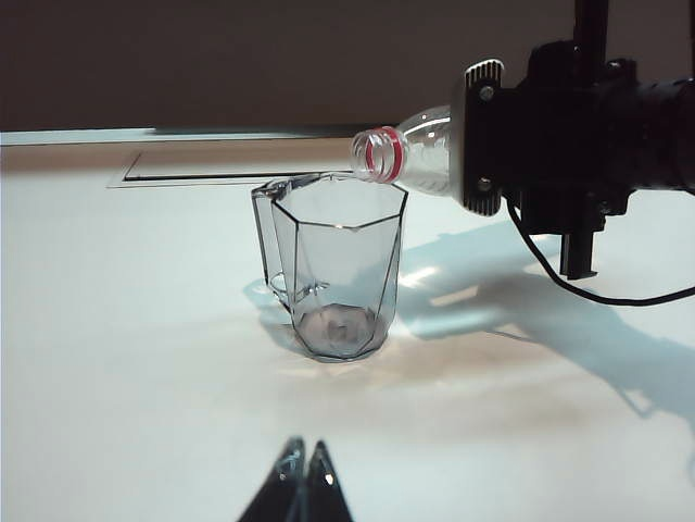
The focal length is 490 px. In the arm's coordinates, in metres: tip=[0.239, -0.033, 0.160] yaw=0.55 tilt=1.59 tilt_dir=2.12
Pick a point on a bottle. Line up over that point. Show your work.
Bottle: pixel (408, 154)
Where the gripper would land: below the image
Gap right in the image: about 0.041 m
Gap up in the image: about 0.246 m
Image right, in the arm's axes = (cos(yaw), sin(yaw)) = (cos(0.55), sin(0.55)) = (0.853, 0.523)
Image up, in the arm's axes = (-sin(yaw), cos(yaw)) = (-0.523, 0.853)
Move = gap right * image right + gap up * image up = 0.041 * (0.853, 0.523) + 0.246 * (-0.523, 0.853) = (-0.094, 0.231) m
New position = tip + move = (0.239, -0.033) + (-0.094, 0.231) = (0.145, 0.198) m
Distance to move = sqrt((-0.094)^2 + 0.231^2) = 0.249 m
Lined up before the move (within 0.02 m)? 0.249 >= 0.02, so no
